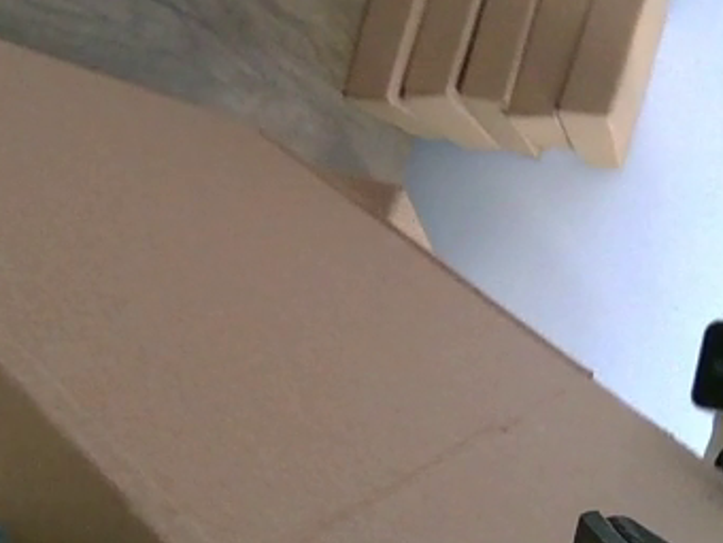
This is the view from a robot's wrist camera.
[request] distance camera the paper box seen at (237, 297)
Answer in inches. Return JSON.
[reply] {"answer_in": 6.4}
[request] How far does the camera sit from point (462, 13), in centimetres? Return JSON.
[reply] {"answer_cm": 54.6}
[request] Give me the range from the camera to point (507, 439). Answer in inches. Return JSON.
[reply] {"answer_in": 7.3}
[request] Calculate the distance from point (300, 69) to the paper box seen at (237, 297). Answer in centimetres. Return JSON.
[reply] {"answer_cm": 34.7}
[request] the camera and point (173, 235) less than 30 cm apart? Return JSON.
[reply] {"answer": true}
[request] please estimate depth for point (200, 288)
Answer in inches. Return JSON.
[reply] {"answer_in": 6.1}
